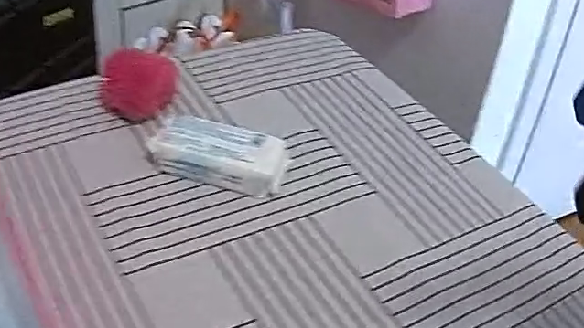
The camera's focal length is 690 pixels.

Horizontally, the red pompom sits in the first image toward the left.
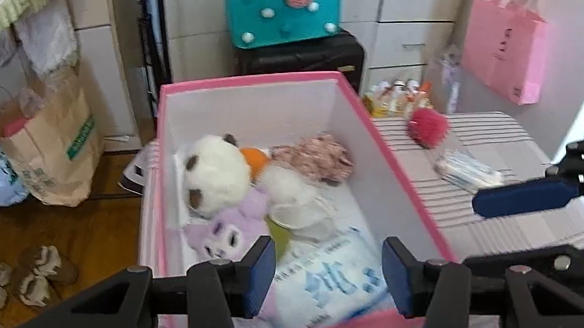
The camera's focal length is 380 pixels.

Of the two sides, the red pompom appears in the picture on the right.
